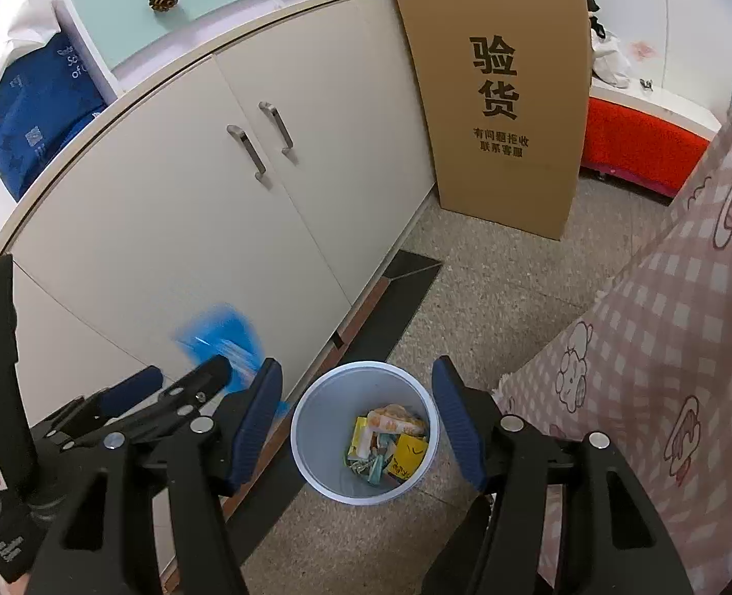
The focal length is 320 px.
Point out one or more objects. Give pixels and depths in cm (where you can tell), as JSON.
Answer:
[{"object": "pink checked cover", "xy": [662, 357]}, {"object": "cream cabinet", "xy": [232, 213], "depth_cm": 44.6}, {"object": "wrapper", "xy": [222, 341]}, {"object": "tall cardboard box", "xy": [498, 101], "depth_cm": 60.7}]

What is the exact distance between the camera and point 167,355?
422mm

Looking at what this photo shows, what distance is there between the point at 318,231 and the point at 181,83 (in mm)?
394

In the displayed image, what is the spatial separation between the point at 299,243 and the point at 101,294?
0.38 m

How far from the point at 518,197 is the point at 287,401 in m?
0.85

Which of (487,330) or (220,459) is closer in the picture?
(220,459)

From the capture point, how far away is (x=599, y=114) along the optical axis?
2.269 feet

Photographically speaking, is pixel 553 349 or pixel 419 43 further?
pixel 419 43

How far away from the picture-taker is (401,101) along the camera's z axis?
27.22 inches

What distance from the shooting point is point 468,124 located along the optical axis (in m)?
0.71

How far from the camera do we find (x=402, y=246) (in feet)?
3.28

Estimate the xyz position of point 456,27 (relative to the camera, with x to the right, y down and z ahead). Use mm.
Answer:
(210, -595, 490)

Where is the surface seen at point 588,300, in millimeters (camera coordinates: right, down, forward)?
(617, 17, 720)

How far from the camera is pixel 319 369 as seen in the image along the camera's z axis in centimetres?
81.3

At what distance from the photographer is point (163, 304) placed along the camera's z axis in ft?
1.29

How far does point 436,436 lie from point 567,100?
2.417 ft

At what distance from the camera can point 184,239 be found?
391 mm

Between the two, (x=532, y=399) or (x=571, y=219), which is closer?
(x=532, y=399)
